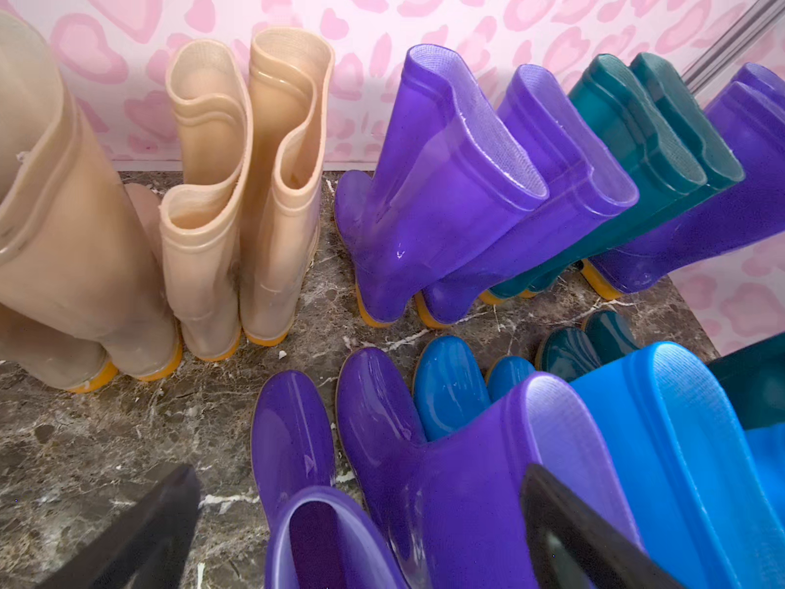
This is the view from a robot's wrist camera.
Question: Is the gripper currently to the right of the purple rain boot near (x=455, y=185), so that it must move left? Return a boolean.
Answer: False

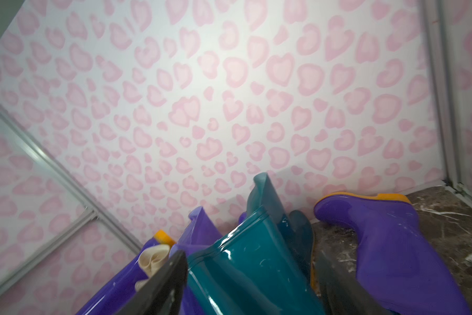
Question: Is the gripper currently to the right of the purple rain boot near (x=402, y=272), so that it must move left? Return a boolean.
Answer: False

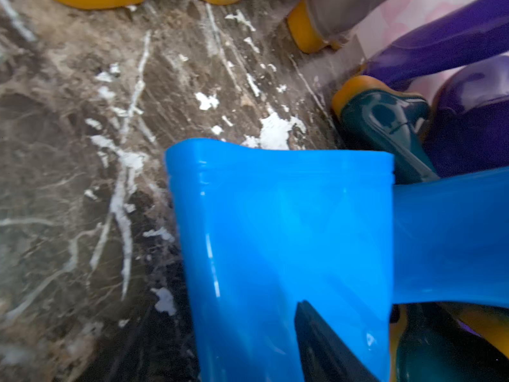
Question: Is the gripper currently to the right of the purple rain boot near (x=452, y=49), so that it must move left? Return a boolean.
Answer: False

